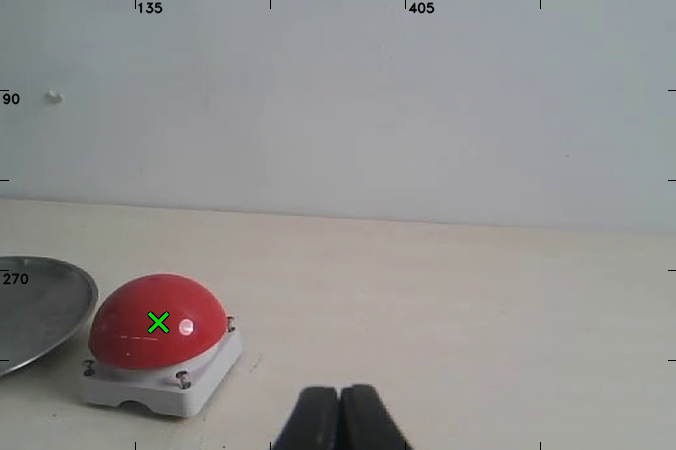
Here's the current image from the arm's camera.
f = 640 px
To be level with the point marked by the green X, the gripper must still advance 10 inches.
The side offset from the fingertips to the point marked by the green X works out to 4 inches left.
